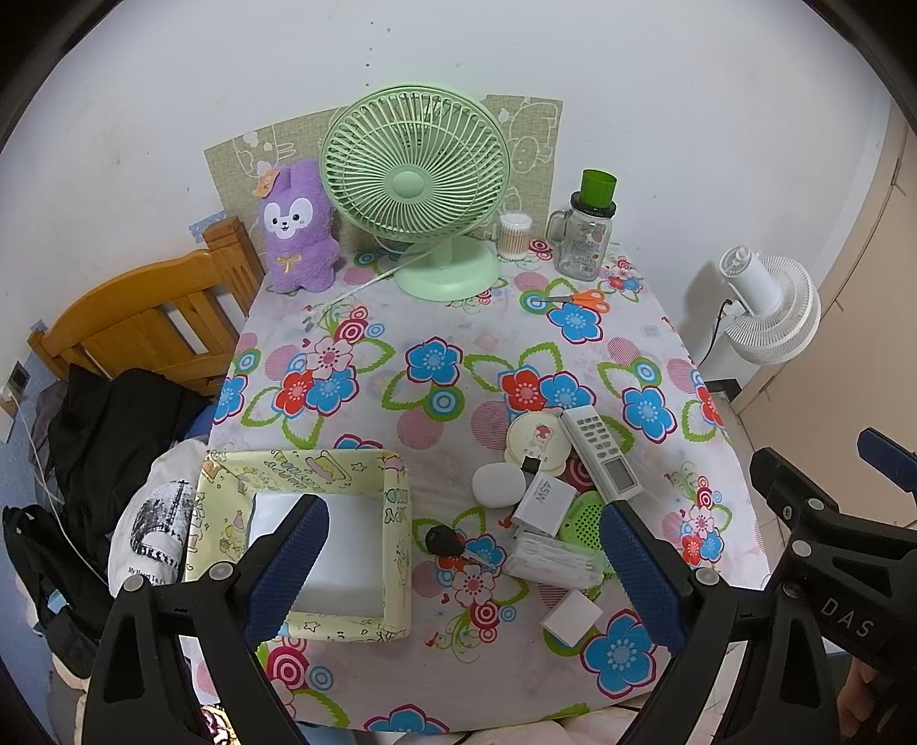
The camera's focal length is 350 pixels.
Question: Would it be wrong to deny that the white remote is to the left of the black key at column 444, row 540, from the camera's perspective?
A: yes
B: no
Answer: B

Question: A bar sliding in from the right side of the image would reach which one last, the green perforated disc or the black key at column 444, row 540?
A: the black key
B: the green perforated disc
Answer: A

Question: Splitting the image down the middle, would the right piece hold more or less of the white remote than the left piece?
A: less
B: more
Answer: B

